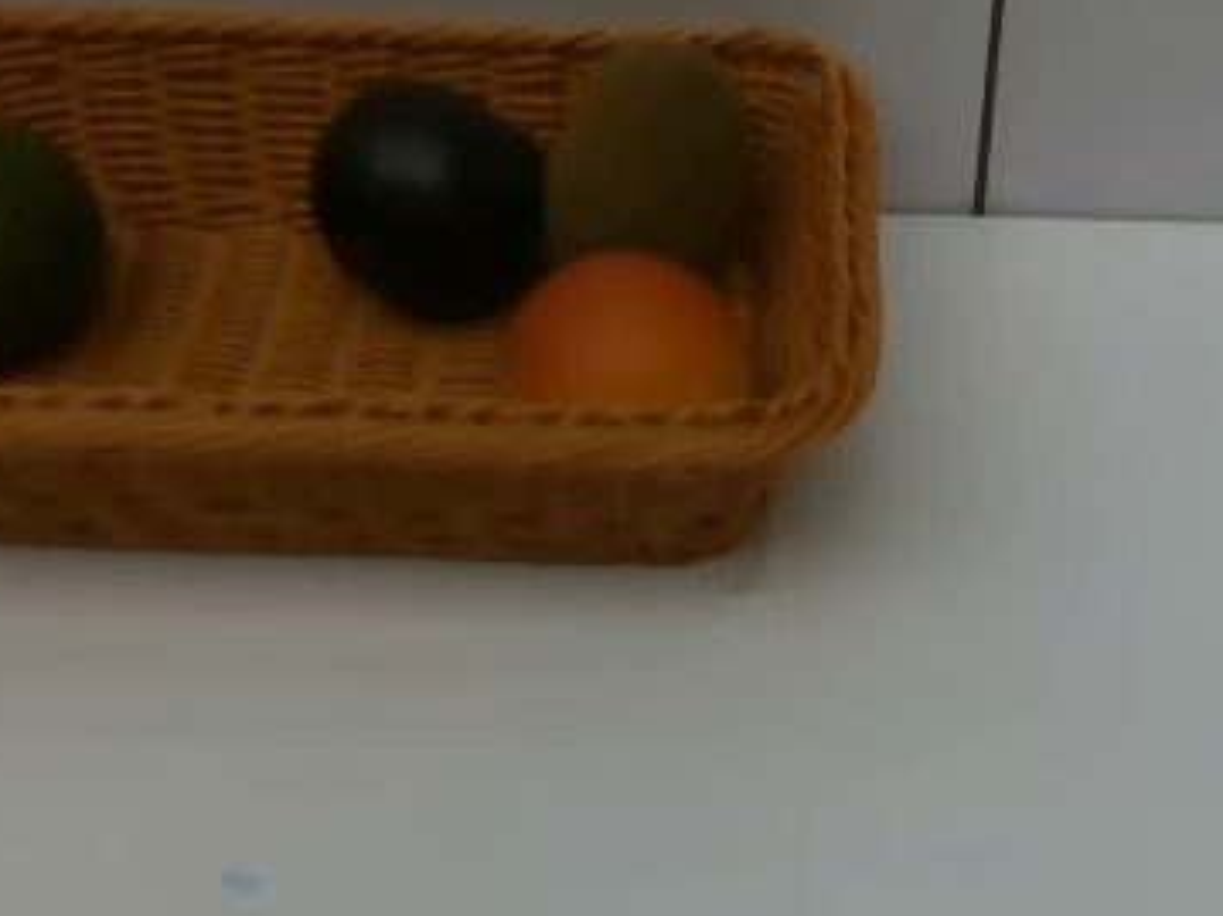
Determine the physical width of the kiwi @ (652, 154). (in mm)
56 mm
What distance separates the kiwi @ (652, 154) from the camera? (in mm)
600 mm
Between the kiwi @ (652, 154) and the tan basket @ (250, 410), how far is it? (in mm)
154 mm
